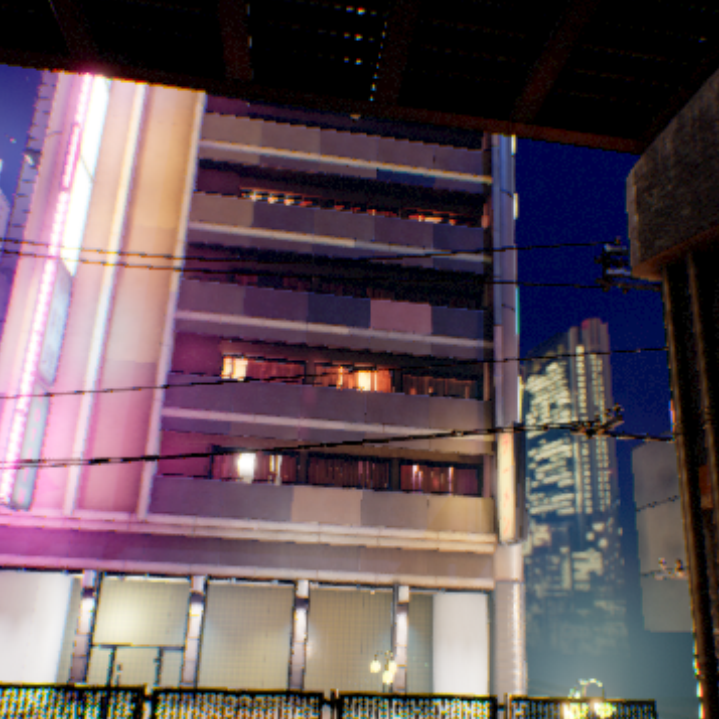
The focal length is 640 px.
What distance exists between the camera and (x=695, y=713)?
24.7 m

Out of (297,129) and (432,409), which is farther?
(297,129)

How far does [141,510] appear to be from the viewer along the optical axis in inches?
698

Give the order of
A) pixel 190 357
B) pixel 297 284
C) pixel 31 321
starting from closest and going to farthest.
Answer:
pixel 31 321
pixel 190 357
pixel 297 284

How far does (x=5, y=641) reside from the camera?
715 inches

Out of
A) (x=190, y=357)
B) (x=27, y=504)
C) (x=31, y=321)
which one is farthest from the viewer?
(x=190, y=357)

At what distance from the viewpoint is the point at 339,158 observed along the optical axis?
76.0 ft

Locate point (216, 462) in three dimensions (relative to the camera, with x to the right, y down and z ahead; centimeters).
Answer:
(-452, 331, 2029)

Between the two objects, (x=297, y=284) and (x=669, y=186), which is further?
(x=297, y=284)

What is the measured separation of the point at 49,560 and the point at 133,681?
843 centimetres

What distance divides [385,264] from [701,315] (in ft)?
49.0

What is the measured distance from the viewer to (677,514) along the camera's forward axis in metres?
26.4

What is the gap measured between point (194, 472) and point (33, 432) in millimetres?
4603

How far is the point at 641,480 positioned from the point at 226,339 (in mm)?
20390

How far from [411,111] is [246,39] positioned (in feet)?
7.01

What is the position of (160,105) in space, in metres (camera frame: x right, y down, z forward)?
(-6.74, -8.48, 23.23)

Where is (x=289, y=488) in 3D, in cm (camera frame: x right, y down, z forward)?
(-205, 381, 1857)

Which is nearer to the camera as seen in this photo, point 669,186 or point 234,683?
point 669,186

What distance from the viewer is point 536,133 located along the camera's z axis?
8.70 m

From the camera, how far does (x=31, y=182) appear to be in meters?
23.0

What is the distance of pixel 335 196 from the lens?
2417 cm

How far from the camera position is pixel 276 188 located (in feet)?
78.7

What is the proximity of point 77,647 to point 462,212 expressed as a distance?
19033 mm
